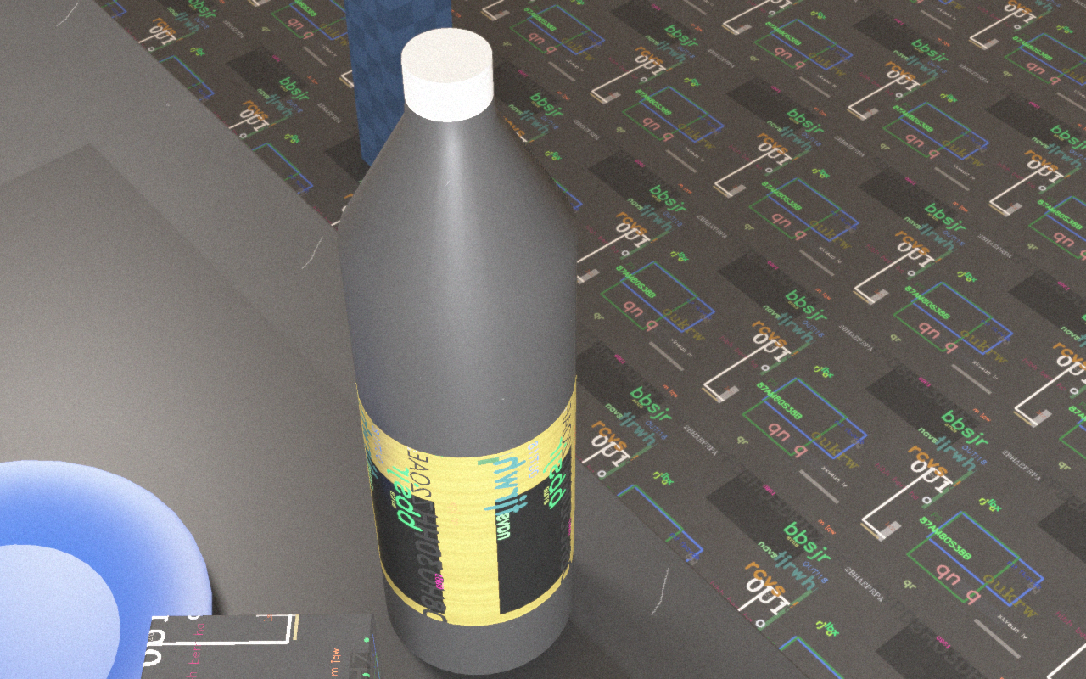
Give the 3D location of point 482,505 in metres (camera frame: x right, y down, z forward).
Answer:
(-0.024, 0.066, 0.638)

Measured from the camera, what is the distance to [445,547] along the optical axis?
660 mm

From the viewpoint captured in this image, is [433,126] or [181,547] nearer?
[433,126]

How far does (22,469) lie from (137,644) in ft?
0.397

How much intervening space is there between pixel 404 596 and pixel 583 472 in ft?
0.459

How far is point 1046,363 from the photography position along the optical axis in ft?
6.634

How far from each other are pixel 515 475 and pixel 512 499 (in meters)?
0.014

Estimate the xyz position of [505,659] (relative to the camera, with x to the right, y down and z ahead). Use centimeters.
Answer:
(-1.7, 14.3, 72.3)

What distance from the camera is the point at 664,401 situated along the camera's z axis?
6.505ft

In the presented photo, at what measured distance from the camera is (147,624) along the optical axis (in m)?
0.738

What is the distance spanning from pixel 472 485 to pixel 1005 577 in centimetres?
131.0

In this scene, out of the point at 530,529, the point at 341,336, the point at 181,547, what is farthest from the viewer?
the point at 341,336

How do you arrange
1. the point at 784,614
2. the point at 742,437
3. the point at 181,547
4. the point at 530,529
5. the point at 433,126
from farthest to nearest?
the point at 742,437, the point at 784,614, the point at 181,547, the point at 530,529, the point at 433,126

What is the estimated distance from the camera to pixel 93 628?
742 mm

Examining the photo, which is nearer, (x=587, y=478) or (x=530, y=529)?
(x=530, y=529)

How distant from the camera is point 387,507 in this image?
0.664m

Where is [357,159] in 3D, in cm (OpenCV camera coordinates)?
(-26.4, -25.7, 230.1)

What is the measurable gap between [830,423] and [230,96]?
3.402 feet

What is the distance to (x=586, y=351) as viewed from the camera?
204.1 cm

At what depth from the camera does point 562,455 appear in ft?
2.133

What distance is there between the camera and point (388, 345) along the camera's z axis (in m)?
0.582

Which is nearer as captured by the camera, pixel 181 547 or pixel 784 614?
pixel 181 547

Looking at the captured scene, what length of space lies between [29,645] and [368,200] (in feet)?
1.009
